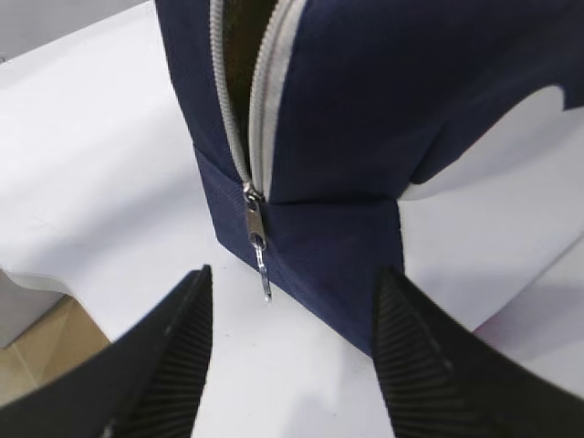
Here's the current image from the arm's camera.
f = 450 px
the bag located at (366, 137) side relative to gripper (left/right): Right.
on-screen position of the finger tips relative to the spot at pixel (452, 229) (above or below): Below.
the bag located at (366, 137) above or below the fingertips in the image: Above.
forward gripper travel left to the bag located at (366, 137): 0.8 in.
